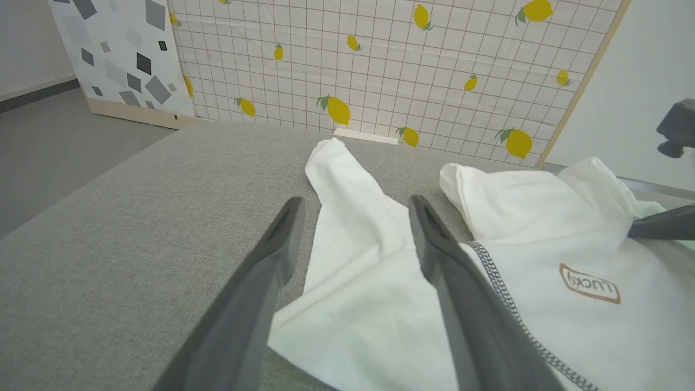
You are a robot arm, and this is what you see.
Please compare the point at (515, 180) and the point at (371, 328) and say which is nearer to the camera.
the point at (371, 328)
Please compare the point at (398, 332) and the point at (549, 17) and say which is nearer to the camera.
the point at (398, 332)
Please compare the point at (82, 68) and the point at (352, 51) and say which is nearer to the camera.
the point at (352, 51)
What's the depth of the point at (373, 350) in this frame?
0.15 meters
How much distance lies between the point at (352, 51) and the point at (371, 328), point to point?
0.80 meters
